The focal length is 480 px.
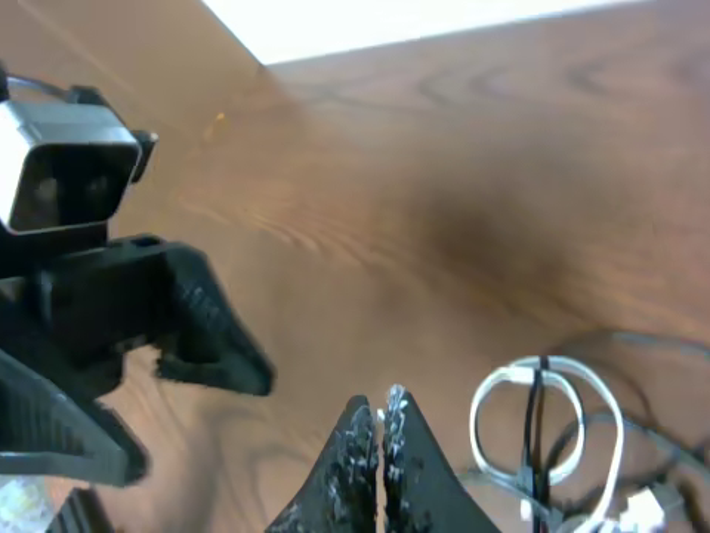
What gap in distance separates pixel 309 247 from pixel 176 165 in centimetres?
50.6

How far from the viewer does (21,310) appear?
0.171 m

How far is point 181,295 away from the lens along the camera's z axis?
0.219 meters

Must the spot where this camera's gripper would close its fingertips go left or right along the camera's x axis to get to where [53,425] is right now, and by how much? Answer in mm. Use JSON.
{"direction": "left", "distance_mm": 100}

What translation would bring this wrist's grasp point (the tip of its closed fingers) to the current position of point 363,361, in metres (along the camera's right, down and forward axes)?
(0.005, 0.053, 0.345)

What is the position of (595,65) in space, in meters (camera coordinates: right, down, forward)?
(0.228, -0.190, 0.445)

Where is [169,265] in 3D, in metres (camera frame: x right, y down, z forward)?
(-0.084, 0.000, 0.221)

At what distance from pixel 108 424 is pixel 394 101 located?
0.555 m

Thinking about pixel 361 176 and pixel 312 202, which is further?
pixel 312 202

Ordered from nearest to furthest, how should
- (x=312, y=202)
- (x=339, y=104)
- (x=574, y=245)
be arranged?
(x=574, y=245)
(x=312, y=202)
(x=339, y=104)

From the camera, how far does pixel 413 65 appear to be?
636 mm

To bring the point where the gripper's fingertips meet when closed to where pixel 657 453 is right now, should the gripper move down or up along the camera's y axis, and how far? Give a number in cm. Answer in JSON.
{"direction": "down", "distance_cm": 7.4}

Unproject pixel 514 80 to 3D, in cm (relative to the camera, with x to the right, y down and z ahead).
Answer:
(17.0, -19.8, 50.4)

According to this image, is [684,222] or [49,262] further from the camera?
[684,222]

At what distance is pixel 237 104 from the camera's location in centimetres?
96.2

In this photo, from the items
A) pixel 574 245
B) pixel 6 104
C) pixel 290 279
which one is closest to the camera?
pixel 6 104

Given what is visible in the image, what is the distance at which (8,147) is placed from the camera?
160mm

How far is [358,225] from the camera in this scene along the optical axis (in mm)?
540

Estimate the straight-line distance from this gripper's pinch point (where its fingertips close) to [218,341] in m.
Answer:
0.130

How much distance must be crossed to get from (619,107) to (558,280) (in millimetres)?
171

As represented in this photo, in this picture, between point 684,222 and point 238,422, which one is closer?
point 684,222

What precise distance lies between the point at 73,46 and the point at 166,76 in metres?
0.152

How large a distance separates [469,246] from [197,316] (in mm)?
279

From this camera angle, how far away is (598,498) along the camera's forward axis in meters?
0.279

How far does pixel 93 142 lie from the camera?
6.57 inches

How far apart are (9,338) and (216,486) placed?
1.215ft

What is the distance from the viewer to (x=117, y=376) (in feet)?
0.723
